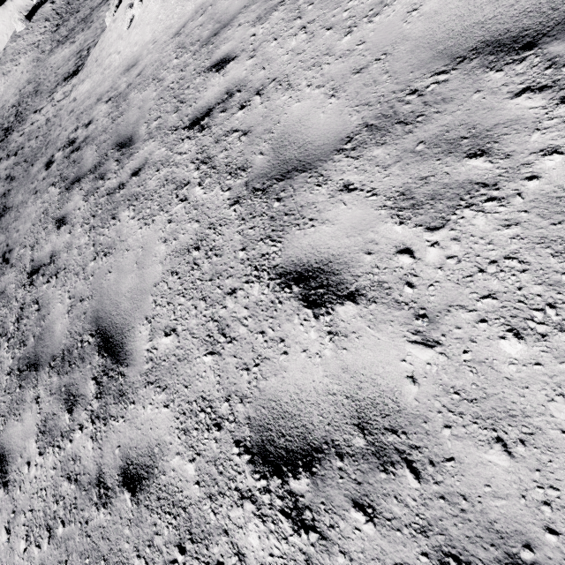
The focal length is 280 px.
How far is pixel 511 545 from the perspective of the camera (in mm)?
1070

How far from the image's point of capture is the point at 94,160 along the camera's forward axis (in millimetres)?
5895

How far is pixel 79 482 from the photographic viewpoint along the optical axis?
8.14ft

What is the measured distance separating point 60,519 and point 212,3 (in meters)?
8.16

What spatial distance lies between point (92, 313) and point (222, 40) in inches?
180

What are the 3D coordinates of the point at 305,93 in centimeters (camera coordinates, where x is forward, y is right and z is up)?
(278, 22, 186)

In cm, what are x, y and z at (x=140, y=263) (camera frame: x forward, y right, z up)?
(330, -165, 22)

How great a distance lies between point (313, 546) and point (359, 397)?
75cm

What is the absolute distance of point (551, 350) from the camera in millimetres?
1195

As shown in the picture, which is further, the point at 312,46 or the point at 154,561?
the point at 312,46

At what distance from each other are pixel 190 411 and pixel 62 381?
83.9 inches

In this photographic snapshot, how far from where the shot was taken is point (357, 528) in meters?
1.34

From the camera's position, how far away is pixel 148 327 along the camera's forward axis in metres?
2.75

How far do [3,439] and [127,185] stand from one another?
3649 mm

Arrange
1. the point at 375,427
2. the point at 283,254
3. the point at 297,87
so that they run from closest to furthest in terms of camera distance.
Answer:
the point at 375,427 < the point at 283,254 < the point at 297,87

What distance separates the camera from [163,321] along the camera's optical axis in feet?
8.71

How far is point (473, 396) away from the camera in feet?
4.19

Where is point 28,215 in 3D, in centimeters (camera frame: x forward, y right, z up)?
(689, -619, 163)

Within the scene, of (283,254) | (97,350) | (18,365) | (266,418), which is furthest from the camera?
(18,365)

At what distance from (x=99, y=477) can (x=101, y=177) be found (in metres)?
4.96

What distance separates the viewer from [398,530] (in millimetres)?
1257

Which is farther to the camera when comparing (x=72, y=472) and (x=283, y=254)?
(x=72, y=472)

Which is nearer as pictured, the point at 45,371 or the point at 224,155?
the point at 224,155
